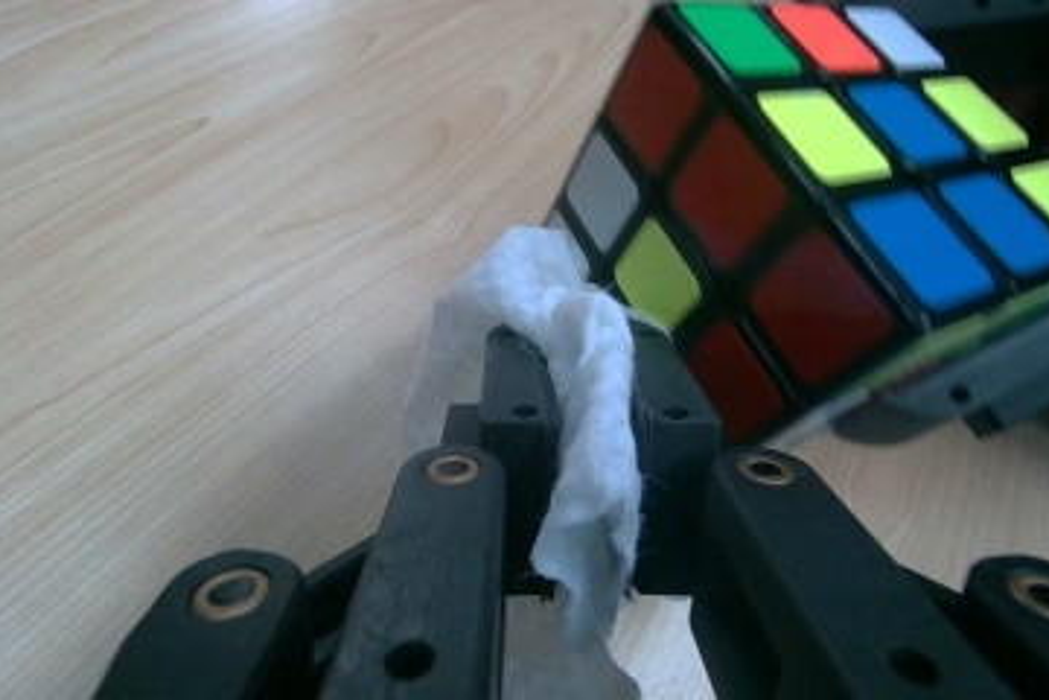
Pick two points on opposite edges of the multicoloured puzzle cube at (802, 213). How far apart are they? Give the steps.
Real size: about 6.2 cm
Opposite edges: (671, 328), (958, 77)
Apparent size = sqrt((958 - 671)^2 + (328 - 77)^2) = 381 px
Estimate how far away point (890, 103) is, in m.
0.089
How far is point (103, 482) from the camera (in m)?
0.163
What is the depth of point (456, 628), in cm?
5.1
